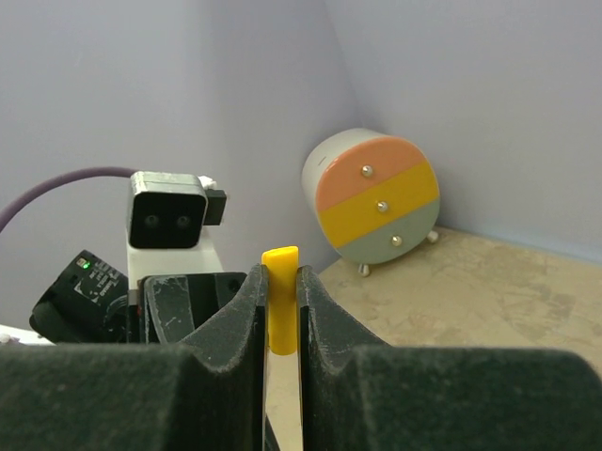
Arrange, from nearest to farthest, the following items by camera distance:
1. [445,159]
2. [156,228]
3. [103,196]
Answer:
[156,228] → [103,196] → [445,159]

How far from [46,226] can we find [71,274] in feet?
1.48

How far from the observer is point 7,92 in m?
0.59

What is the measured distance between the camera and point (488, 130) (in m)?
0.69

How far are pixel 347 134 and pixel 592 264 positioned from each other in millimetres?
472

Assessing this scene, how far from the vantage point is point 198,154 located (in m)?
0.76

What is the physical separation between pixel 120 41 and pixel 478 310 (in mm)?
719

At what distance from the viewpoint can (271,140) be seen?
2.717 feet

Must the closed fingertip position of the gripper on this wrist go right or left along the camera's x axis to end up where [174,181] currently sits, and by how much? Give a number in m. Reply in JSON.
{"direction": "left", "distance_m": 0.068}

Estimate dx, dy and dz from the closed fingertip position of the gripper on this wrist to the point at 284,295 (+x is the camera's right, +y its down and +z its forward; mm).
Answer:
(1, 5, -15)

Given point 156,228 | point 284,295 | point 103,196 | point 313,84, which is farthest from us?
point 313,84

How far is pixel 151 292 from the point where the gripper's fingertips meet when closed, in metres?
0.10

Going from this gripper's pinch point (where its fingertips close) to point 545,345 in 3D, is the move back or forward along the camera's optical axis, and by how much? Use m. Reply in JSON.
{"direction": "forward", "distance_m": 0.398}

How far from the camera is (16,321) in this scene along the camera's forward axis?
656 mm

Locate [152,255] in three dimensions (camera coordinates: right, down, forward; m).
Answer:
(-0.089, 0.018, 0.240)

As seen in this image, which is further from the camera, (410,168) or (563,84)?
(410,168)

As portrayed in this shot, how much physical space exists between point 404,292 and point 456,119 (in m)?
0.32

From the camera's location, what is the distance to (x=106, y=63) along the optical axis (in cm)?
65.0

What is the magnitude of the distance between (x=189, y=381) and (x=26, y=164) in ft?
2.40

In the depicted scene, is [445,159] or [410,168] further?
[445,159]

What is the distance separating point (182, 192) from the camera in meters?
0.23

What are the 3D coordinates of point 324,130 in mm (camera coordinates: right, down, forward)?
(49, -206, 886)

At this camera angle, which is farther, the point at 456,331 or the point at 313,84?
the point at 313,84

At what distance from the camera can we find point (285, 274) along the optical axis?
0.440 ft

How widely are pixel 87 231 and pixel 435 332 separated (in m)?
0.60

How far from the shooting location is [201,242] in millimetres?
258

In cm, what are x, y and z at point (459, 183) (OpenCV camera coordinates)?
(30.6, -8.1, 79.5)
